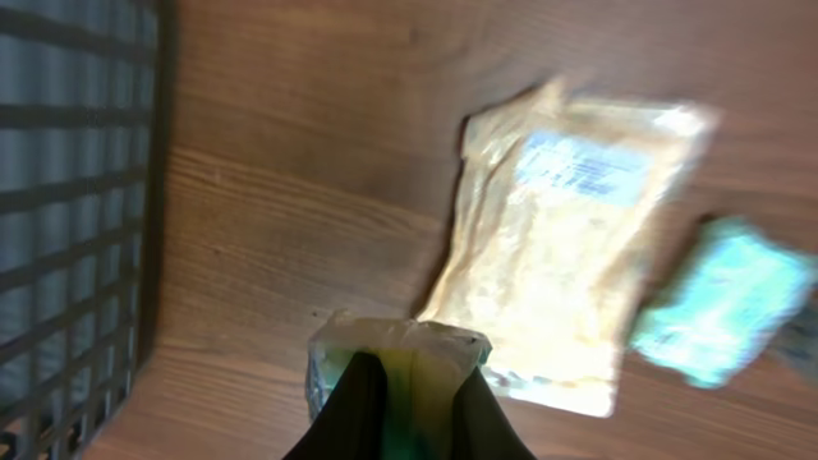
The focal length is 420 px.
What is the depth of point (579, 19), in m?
0.272
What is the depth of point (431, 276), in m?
0.321
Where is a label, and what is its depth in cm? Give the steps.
Pixel: (578, 165)
Endpoints: (522, 155), (645, 181)
Size in the image = sqrt((645 - 522)**2 + (181 - 155)**2) = 126 px
Actual size ~ 8.0 cm
Distance = focal length * actual size / size in the image = 420 * 8.0 / 126 = 26.7 cm
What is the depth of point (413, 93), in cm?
29.0
